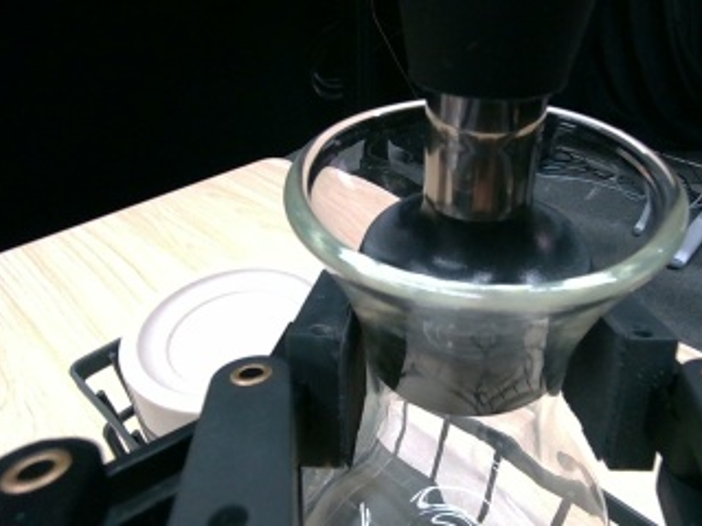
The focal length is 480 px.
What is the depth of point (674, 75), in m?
1.749
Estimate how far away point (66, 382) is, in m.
0.309
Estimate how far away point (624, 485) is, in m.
0.274
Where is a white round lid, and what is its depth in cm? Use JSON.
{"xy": [216, 323], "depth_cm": 17.9}
